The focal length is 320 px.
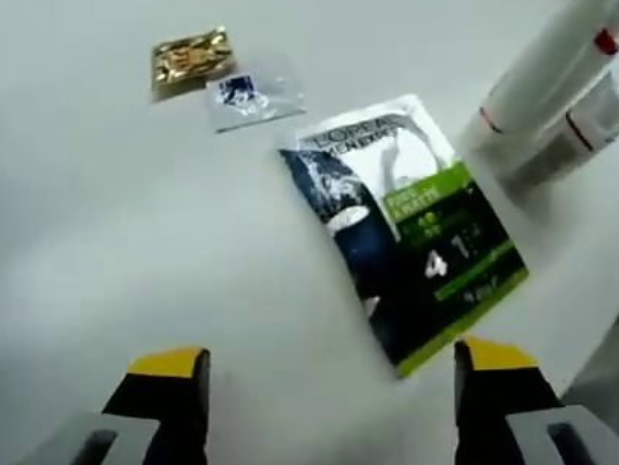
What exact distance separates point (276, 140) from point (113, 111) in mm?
126

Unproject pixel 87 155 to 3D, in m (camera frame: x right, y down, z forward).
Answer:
(-0.154, -0.048, 0.179)

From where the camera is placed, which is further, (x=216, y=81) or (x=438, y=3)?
(x=438, y=3)

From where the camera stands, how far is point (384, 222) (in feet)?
0.61

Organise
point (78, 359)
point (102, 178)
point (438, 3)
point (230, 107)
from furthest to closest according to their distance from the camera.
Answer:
point (438, 3) > point (230, 107) > point (102, 178) > point (78, 359)

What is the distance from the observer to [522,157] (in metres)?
0.18

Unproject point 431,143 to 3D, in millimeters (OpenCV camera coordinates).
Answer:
(85, -61, 209)

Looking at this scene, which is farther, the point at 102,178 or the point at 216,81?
the point at 216,81

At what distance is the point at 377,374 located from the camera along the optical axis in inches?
6.37

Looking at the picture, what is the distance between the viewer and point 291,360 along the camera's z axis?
0.16 m

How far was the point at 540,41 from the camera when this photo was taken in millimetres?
120

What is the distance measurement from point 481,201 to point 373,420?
0.16 metres

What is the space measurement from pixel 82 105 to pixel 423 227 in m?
0.26

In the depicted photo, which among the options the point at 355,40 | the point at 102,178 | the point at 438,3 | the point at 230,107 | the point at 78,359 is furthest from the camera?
the point at 438,3

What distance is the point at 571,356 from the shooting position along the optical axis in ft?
0.57

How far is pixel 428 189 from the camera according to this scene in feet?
0.64

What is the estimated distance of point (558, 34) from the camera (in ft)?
0.35

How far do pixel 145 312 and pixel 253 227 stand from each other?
79mm

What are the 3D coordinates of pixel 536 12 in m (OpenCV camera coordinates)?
(0.385, -0.365, 0.349)

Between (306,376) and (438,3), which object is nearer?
(306,376)

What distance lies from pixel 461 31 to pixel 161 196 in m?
0.34

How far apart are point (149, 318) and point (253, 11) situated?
262 mm

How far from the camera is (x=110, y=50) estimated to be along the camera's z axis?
0.687 feet
